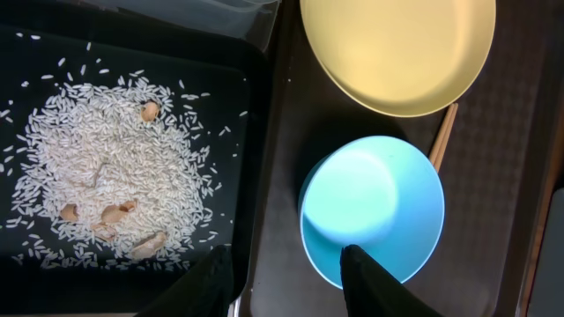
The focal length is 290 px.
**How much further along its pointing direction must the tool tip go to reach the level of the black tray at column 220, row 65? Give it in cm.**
16.1 cm

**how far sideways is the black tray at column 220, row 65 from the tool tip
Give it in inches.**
left by 1.9 in

